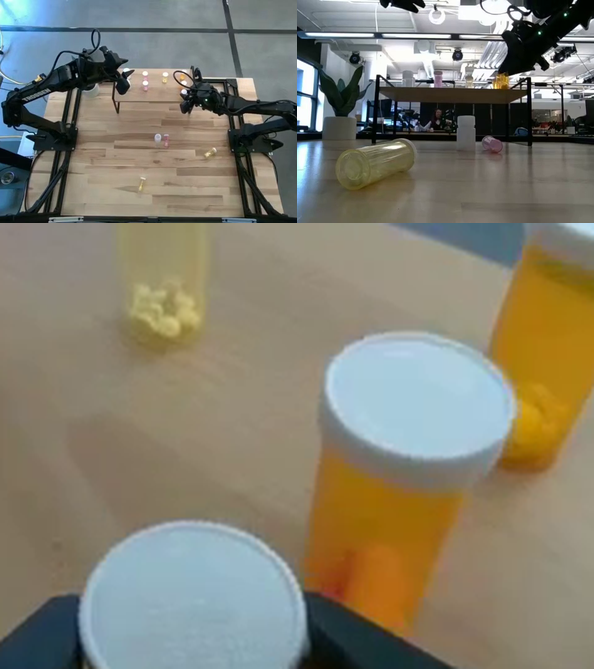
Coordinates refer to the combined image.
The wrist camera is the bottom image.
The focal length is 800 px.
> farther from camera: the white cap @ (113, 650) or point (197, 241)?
Probably point (197, 241).
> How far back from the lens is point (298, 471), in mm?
Point (298, 471) sits about 193 millimeters away.
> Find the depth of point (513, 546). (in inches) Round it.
Looks like 7 inches.
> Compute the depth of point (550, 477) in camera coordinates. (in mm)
About 197 millimeters.
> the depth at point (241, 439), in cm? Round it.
Roughly 20 centimeters from the viewpoint.
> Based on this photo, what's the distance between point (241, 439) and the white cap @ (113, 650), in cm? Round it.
Somewhere around 12 centimeters.
